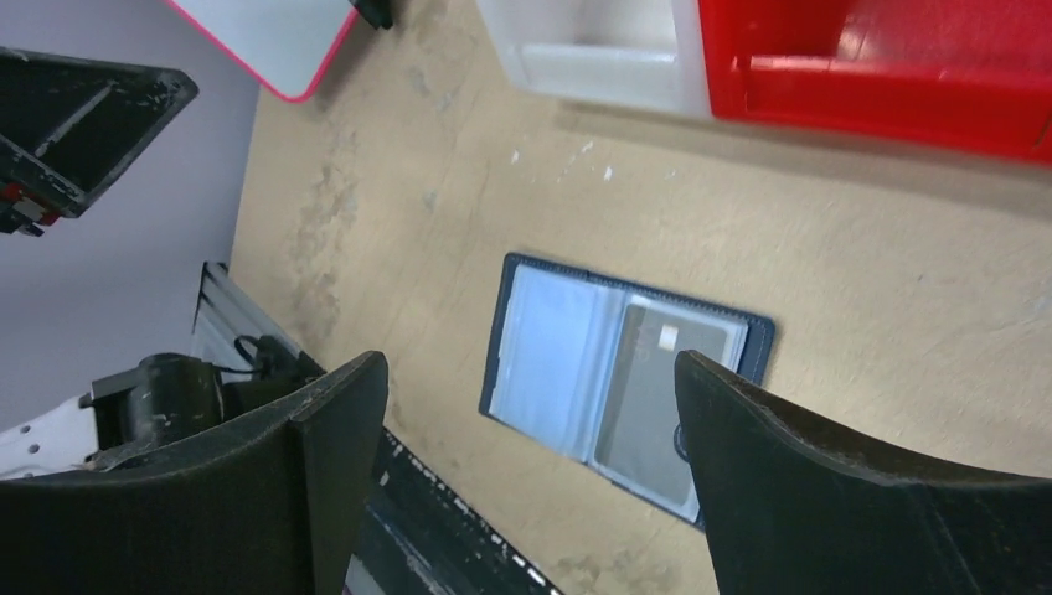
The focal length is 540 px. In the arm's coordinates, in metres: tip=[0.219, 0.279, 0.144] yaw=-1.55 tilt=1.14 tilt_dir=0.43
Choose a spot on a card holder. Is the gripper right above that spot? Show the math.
Card holder: pixel (589, 335)
Where the gripper would land: (721, 357)
Error right in the image ≈ -0.067 m
Error up in the image ≈ 0.012 m
Image right, in the arm's axes = (cos(yaw), sin(yaw)) = (cos(-1.55), sin(-1.55)) = (0.021, -1.000)
Image up, in the arm's axes = (-sin(yaw), cos(yaw)) = (1.000, 0.021)
Move = error right · image right + error up · image up = -0.067 · (0.021, -1.000) + 0.012 · (1.000, 0.021) = (0.011, 0.067) m
New position = tip + move = (0.219, 0.279) + (0.011, 0.067) = (0.230, 0.346) m
Length of the move = √(0.011² + 0.067²) = 0.068 m
Lined up (within 0.02 m)? 0.068 ≥ 0.02, so no
